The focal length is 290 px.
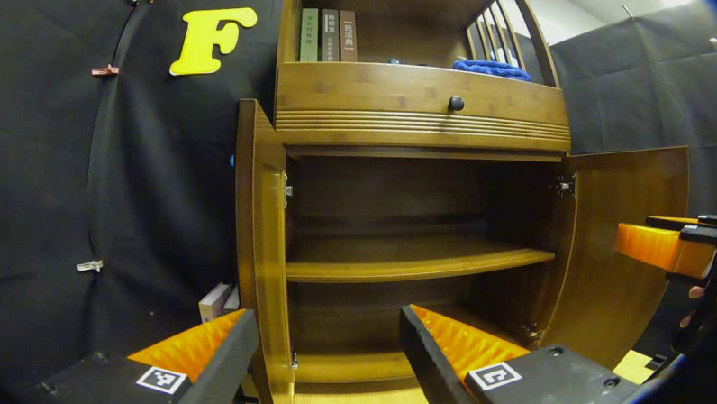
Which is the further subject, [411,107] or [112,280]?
[112,280]

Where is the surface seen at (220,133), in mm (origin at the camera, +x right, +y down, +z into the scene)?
(-417, -230, 778)

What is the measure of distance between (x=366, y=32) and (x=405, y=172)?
1.770ft

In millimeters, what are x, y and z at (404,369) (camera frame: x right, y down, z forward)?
(121, 445, 565)

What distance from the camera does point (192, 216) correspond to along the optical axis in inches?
30.74

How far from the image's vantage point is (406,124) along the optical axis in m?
0.437

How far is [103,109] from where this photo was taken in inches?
24.15

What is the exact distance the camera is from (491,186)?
30.55 inches

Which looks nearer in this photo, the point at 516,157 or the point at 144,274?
the point at 516,157

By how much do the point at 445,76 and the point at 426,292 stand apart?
27.10 inches

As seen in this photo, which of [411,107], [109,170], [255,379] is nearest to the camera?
[255,379]

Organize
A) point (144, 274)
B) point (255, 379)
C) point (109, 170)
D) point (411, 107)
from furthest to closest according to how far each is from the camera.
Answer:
point (144, 274)
point (109, 170)
point (411, 107)
point (255, 379)

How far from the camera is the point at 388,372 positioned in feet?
1.811

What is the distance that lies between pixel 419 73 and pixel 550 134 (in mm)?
294

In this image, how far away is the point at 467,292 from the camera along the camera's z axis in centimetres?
85.5

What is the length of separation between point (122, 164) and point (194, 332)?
907 millimetres

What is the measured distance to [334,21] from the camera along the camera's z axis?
62.0cm

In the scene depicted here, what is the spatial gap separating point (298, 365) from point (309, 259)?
12.44 inches

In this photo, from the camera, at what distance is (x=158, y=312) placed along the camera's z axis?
0.762m

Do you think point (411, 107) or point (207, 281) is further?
point (207, 281)

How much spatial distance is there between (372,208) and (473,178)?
32.7 centimetres

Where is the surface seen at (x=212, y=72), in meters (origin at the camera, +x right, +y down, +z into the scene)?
(-0.467, -0.471, 0.755)

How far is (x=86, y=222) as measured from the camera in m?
0.584
